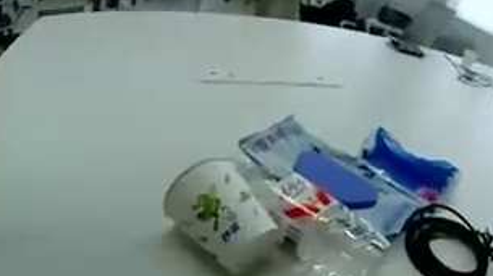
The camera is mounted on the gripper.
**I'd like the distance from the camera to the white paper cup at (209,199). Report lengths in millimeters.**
258 millimeters

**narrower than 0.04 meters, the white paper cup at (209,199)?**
No

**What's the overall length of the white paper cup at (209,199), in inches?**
3.5 inches

